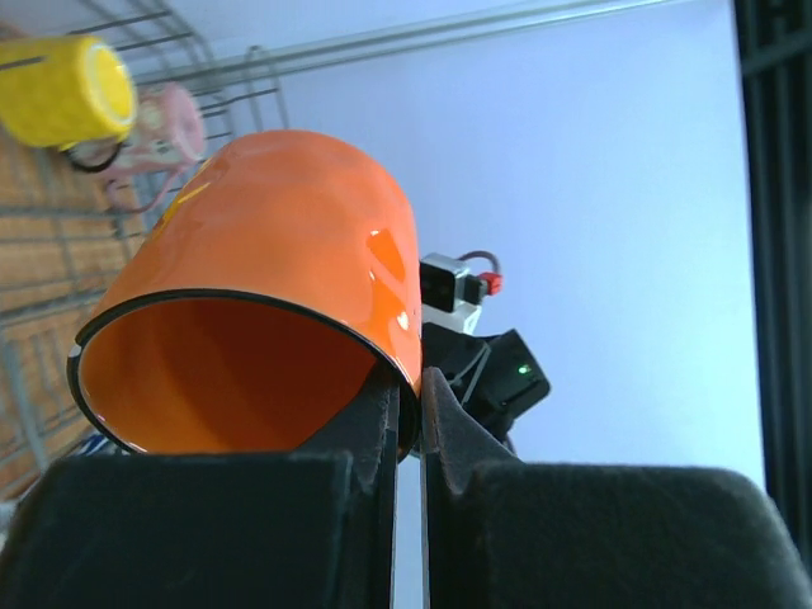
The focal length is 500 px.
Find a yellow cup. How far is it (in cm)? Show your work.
Location: (66, 88)
Opposite edges: (68, 37), (68, 146)
Span in pixels = 146 - 37 = 109 px
Real span ~ 9.4 cm
Distance = focal length * real span / span in pixels = 500 * 9.4 / 109 = 43.1 cm
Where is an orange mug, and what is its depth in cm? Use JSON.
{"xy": [251, 316], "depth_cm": 17.5}
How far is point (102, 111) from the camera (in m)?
0.429
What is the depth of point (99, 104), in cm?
42.7
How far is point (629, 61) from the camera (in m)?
0.754
